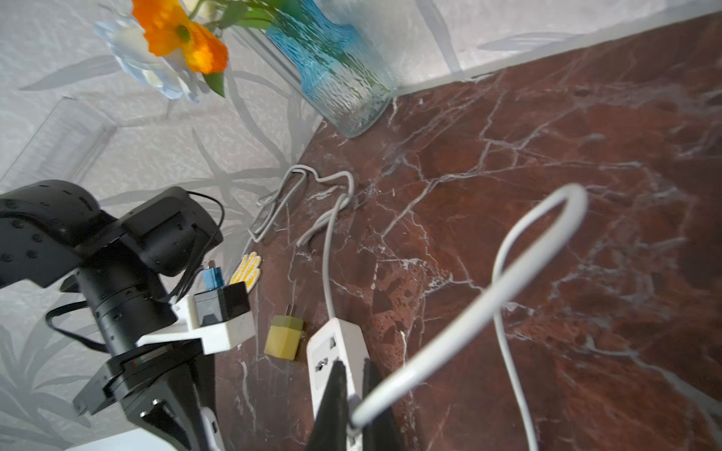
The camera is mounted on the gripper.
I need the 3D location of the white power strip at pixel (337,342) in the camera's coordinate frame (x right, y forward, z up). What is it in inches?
(-0.6, 9.0, -3.8)
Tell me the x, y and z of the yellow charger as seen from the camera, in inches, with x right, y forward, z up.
(-3.1, 12.1, -4.4)
